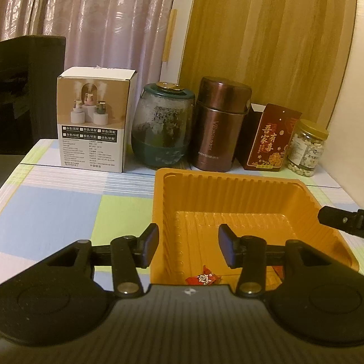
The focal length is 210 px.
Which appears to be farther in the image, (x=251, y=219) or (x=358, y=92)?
(x=358, y=92)

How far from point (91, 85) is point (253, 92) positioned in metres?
0.378

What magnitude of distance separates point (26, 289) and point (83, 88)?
1.085 feet

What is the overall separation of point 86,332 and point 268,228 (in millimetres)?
346

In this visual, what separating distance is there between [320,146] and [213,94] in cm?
33.1

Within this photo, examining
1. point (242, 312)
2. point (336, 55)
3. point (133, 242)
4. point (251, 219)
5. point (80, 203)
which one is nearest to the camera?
point (242, 312)

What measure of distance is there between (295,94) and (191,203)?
0.433 metres

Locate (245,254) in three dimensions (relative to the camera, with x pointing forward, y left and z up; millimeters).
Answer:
(85, -28, -32)

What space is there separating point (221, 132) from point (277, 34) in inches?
12.04

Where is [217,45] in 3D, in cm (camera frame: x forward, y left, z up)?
(39.4, -7.9, 30.9)

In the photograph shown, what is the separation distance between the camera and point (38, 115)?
1.629 feet

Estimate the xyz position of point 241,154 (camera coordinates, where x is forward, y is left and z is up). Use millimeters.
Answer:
(506, -147, 68)

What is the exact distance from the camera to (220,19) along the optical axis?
1.172ft

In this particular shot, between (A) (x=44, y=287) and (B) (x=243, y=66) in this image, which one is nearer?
(A) (x=44, y=287)

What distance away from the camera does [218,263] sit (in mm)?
266

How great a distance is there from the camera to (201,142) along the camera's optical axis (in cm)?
43.4

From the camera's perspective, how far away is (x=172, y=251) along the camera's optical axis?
0.266 meters

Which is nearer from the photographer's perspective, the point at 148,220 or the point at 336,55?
the point at 148,220

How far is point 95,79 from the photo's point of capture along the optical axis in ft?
0.953

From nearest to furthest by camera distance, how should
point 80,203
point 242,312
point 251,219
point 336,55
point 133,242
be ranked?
point 242,312
point 133,242
point 80,203
point 251,219
point 336,55

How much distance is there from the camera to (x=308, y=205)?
315 millimetres

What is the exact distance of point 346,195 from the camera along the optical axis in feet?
1.538

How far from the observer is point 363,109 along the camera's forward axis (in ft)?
1.334
